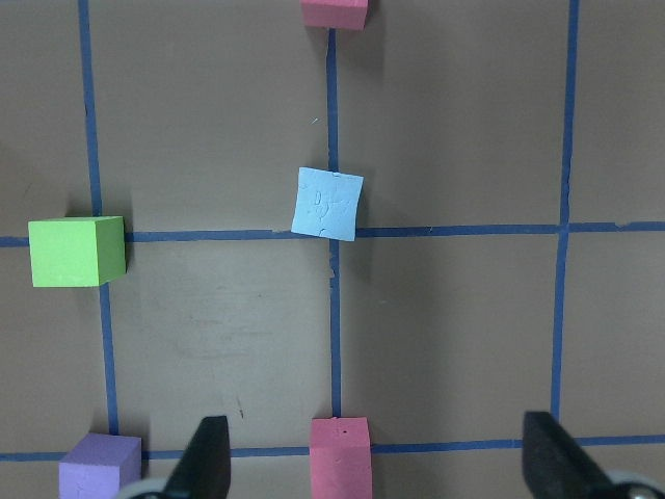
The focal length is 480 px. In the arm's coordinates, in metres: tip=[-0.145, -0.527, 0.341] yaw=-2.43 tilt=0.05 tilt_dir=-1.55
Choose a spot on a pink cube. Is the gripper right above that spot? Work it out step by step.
Pink cube: at (328, 18)
Going straight down, the gripper lands at: (340, 281)
Error right in the image ~ -0.006 m
Error up in the image ~ 0.252 m
Image right, in the arm's axes = (cos(yaw), sin(yaw)) = (cos(-2.43), sin(-2.43)) = (-0.757, -0.653)
Image up, in the arm's axes = (-sin(yaw), cos(yaw)) = (0.653, -0.757)
Move = error right * image right + error up * image up = -0.006 * (-0.757, -0.653) + 0.252 * (0.653, -0.757) = (0.169, -0.187) m
New position = tip + move = (-0.145, -0.527) + (0.169, -0.187) = (0.024, -0.714) m
Distance to move = sqrt(0.169**2 + (-0.187)**2) = 0.252 m
Lined up (within 0.02 m)? 0.252 >= 0.02, so no
